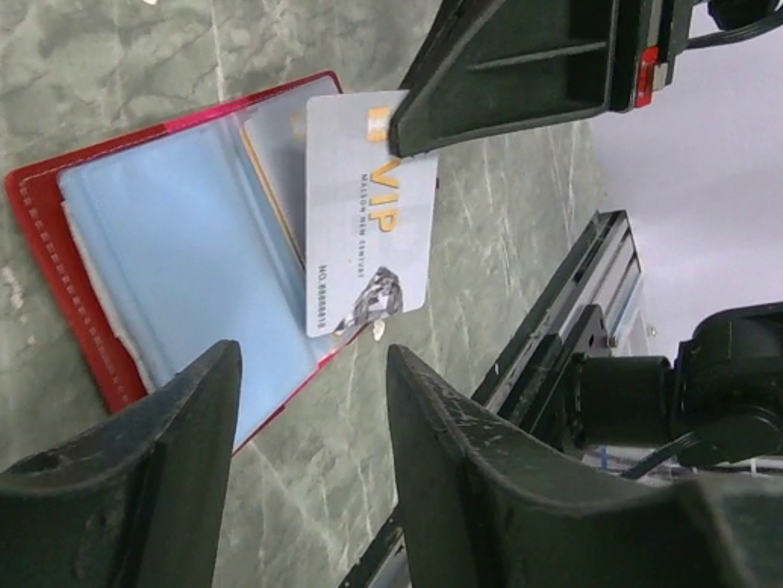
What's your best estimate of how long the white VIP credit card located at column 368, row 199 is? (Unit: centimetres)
End to end, the white VIP credit card located at column 368, row 199 spans about 8.3 cm.
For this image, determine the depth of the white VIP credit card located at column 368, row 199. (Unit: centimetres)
The depth of the white VIP credit card located at column 368, row 199 is 20.3 cm.
